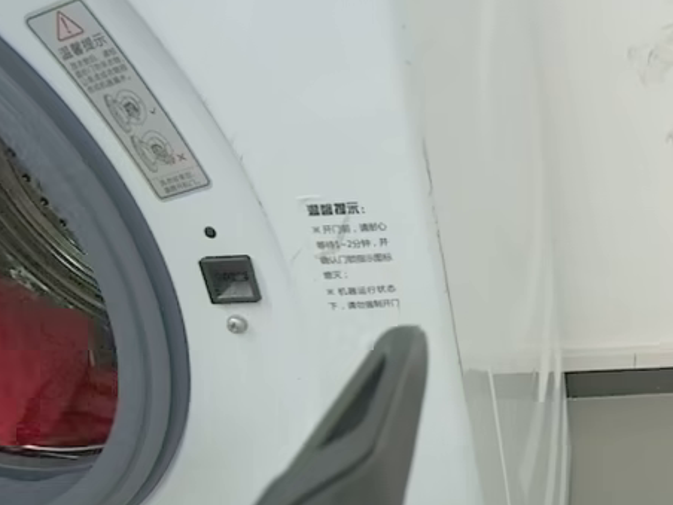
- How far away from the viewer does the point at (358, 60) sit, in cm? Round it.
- I'd estimate 27cm.
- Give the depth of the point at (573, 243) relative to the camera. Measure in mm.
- 906mm, roughly.
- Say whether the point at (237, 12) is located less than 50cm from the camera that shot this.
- Yes.
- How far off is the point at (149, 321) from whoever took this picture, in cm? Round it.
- Approximately 37cm.
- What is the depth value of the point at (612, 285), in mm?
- Roughly 909mm from the viewpoint.
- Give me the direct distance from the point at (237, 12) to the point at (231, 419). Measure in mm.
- I'd say 200mm.
